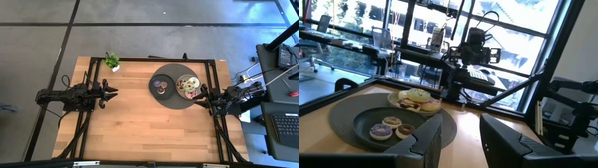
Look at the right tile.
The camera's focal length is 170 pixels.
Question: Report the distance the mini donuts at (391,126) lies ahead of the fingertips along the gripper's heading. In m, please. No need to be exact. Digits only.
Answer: 0.27

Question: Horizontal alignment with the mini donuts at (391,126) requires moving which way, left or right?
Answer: left

